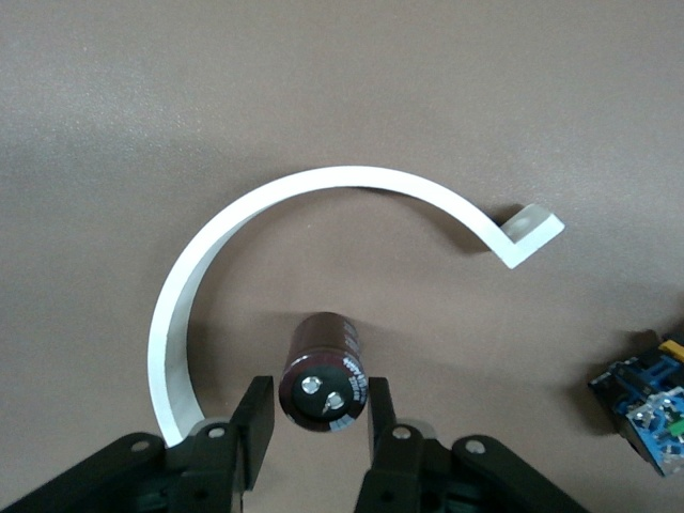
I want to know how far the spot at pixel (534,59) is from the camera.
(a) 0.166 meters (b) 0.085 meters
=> a
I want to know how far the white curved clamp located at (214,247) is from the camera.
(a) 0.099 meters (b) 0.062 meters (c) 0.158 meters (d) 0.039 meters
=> c
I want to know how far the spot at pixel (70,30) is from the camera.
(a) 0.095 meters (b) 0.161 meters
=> b
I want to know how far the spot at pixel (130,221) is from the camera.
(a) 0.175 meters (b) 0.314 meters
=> a
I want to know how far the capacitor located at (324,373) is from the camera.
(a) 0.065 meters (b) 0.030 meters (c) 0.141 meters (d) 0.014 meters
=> c
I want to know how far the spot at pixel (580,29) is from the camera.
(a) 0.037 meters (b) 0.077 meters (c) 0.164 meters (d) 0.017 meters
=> c
